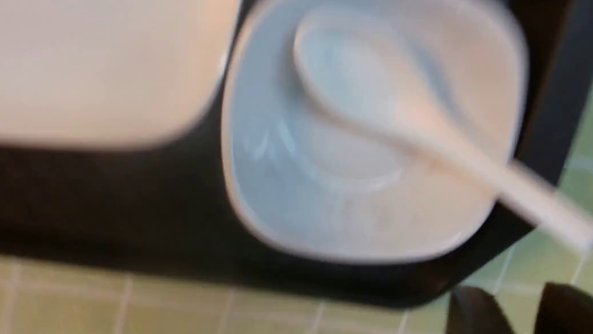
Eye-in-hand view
**Question:** If I'm looking through this camera, how far away is the spoon dish located at [304, 205] (mm)? Roughly is fine. Say it as you would aloud.
**Answer:** Two hundred thirty-two millimetres.

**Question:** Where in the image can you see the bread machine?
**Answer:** Not visible.

**Question:** Locate a plate with one point.
**Answer:** [81, 49]

**Question:** Compute the depth of point [97, 307] in camera coordinates. (in mm) Roughly is fine. Say it as you would aloud.
**Answer:** Two hundred thirty-two millimetres.

**Question:** How far is point [408, 155] from me, looking through this camera (mm)? Roughly is fine. Say it as you would aloud.
**Answer:** Two hundred thirty-eight millimetres.

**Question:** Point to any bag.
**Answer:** Bag not found.

